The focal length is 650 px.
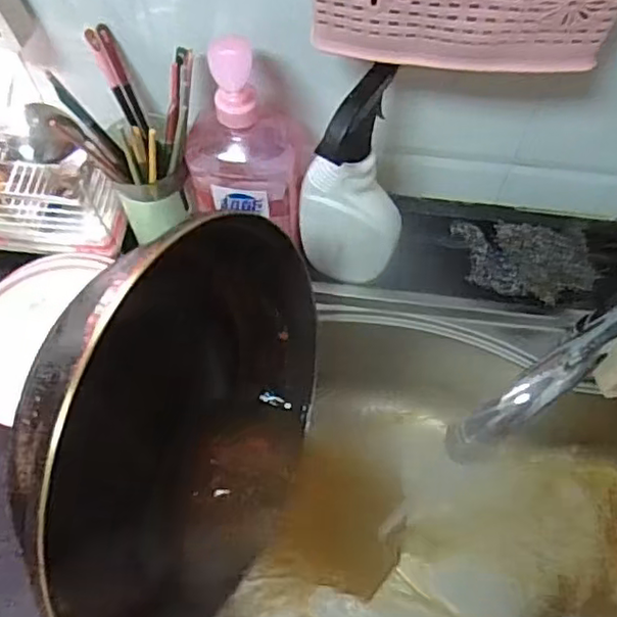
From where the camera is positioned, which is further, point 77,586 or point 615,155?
point 615,155

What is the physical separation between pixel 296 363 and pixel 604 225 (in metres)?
0.345

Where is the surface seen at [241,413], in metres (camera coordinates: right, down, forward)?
(-0.060, 0.094, 0.586)

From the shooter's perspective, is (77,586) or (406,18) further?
(77,586)

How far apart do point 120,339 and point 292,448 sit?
193 millimetres

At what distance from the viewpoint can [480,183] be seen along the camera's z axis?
2.104 feet

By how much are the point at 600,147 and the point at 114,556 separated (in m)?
0.526

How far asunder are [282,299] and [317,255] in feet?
0.269

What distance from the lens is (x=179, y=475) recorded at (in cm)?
55.6

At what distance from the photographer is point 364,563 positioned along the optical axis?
738 millimetres

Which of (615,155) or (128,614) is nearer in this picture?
(128,614)

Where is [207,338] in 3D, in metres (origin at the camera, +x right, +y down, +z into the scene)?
(-0.087, 0.026, 0.561)

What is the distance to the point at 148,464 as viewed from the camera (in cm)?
53.7

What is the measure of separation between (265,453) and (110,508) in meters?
0.140

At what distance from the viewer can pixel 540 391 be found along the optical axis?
38.4 centimetres

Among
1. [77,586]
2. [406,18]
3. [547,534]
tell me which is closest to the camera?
[406,18]

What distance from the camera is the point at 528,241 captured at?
62.2 cm

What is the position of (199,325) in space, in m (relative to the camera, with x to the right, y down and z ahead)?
(-0.092, 0.014, 0.554)

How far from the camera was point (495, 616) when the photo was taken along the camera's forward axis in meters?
0.711

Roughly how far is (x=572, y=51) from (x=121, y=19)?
0.391 metres

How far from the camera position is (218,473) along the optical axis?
569mm

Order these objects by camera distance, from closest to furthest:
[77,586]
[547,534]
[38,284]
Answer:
[77,586]
[38,284]
[547,534]

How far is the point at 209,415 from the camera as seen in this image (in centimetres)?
57.2
